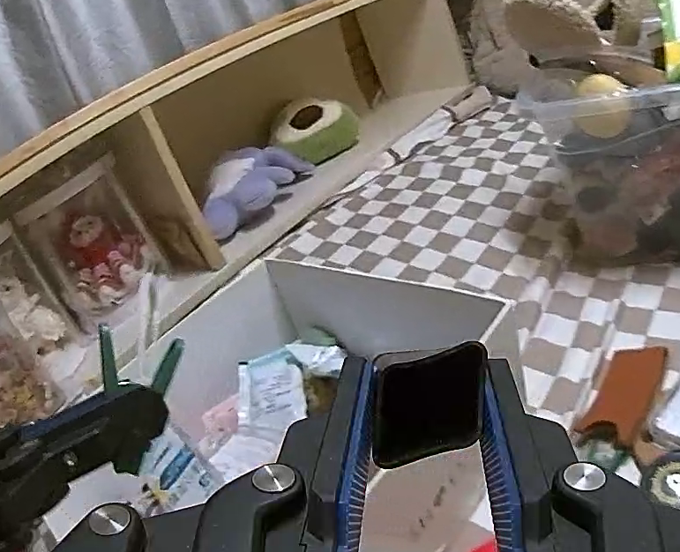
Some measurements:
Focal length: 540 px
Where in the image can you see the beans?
No beans in view, so I can't say.
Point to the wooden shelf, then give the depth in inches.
(x=246, y=123), 39.7 inches
